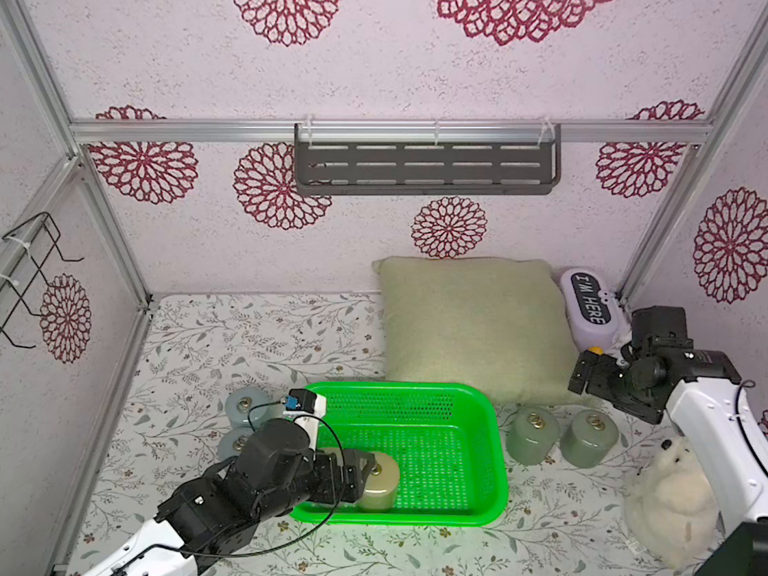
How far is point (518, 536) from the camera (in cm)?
87.5
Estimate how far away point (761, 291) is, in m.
0.882
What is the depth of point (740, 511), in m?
0.457
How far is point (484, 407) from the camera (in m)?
0.943
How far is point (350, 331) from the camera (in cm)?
117.4
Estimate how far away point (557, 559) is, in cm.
85.0
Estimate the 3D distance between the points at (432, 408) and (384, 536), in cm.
25.3
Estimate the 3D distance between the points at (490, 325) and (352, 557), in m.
0.501
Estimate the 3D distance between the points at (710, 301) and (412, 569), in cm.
76.6
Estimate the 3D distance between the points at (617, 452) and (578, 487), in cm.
11.5
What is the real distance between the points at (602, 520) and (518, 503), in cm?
14.5
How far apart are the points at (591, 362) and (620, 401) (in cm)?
7.3
